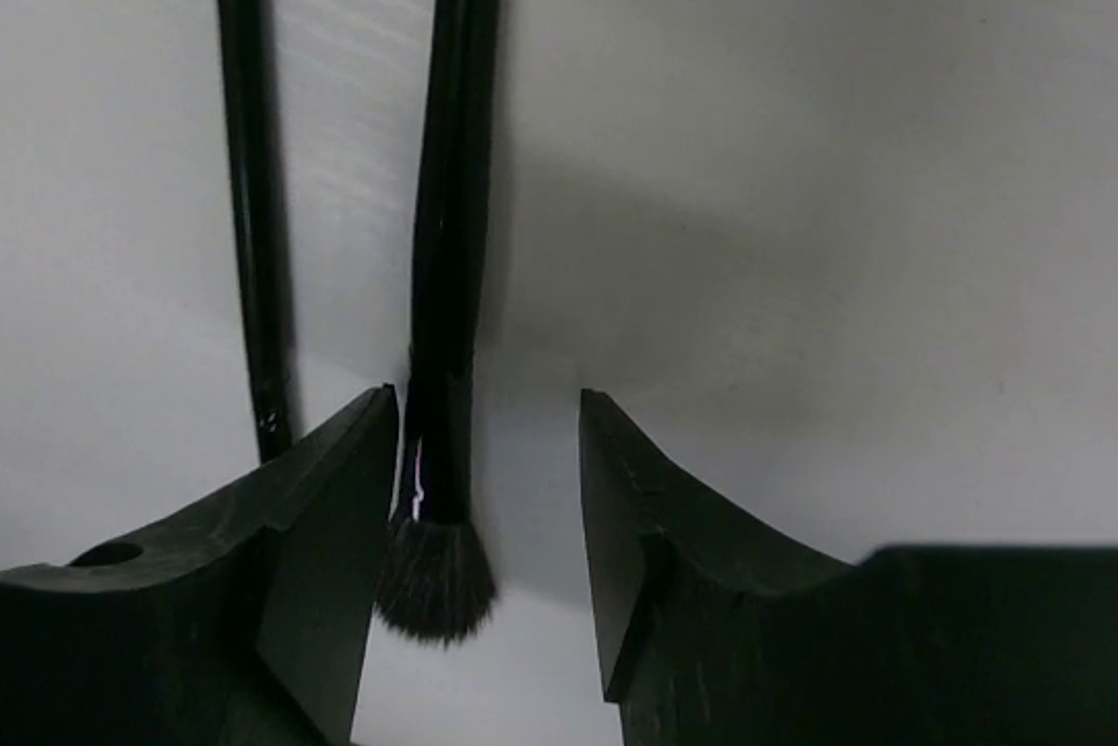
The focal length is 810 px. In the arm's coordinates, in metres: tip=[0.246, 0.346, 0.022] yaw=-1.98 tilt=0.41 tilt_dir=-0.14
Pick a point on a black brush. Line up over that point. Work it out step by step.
Black brush: pixel (437, 585)
Where the gripper would land: (488, 396)
Error right in the image ≈ -0.012 m
Error up in the image ≈ -0.049 m
Image right, in the arm's axes = (cos(yaw), sin(yaw)) = (cos(-1.98), sin(-1.98)) = (-0.398, -0.917)
Image up, in the arm's axes = (-sin(yaw), cos(yaw)) = (0.917, -0.398)
Move = error right × image right + error up × image up = -0.012 × (-0.398, -0.917) + (-0.049) × (0.917, -0.398) = (-0.040, 0.031) m
New position = tip + move = (0.246, 0.346) + (-0.040, 0.031) = (0.206, 0.377) m
Distance to move = √((-0.040)² + 0.031²) = 0.051 m
Lined up already (within 0.02 m)? 0.051 ≥ 0.02, so no
